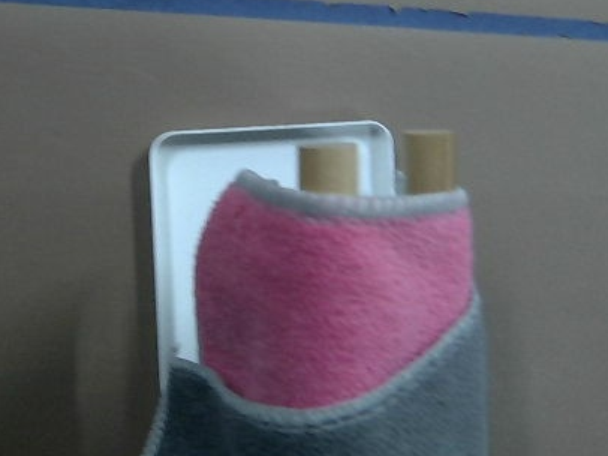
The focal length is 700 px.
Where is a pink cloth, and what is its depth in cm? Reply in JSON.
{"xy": [319, 305], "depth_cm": 17.6}
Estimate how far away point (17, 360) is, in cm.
28.7
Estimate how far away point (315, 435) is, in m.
0.174
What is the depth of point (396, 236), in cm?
17.9
